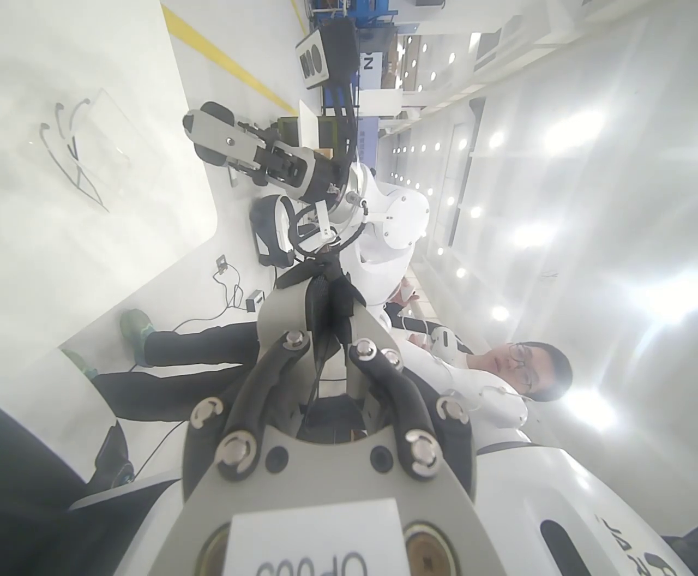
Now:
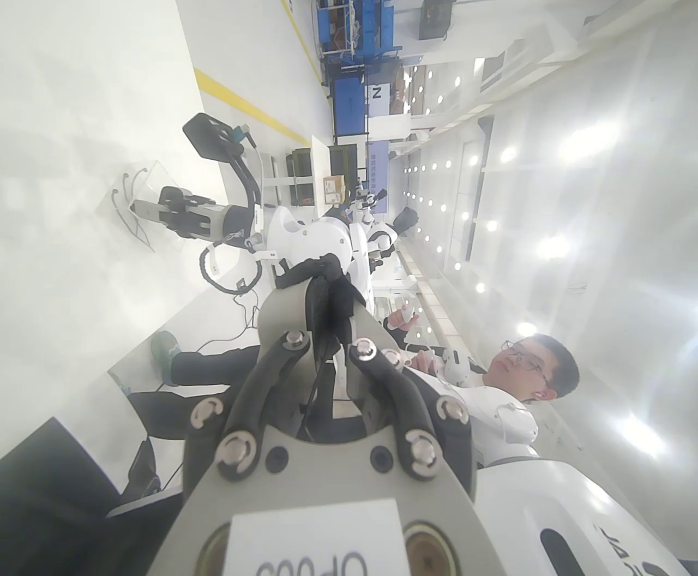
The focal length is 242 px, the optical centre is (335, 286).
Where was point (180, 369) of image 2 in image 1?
[155, 349]
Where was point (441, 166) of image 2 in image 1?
[431, 148]
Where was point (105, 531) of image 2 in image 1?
[67, 526]
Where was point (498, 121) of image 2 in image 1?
[489, 104]
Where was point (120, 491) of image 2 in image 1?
[86, 480]
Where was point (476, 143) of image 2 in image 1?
[466, 125]
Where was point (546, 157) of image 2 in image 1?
[532, 144]
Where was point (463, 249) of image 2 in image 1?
[446, 234]
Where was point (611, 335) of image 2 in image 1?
[575, 320]
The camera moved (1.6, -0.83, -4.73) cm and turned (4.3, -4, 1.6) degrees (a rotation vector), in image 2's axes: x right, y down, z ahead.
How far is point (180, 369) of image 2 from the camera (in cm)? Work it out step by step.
Match in image 1: (155, 349)
Lens distortion: small
With the camera's turn undone = (155, 349) rotated by (-4.3, 4, -1.6) degrees = (178, 370)
Disparity in x = 178 - 180 = -2 px, too small to triangulate
Depth ≈ 112.5 cm
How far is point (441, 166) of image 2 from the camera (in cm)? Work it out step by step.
Match in image 1: (431, 148)
Lens distortion: small
With the camera's turn undone = (431, 148) rotated by (-4.3, 4, -1.6) degrees = (443, 165)
Disparity in x = 443 - 441 = 2 px, too small to triangulate
Depth ≈ 601.7 cm
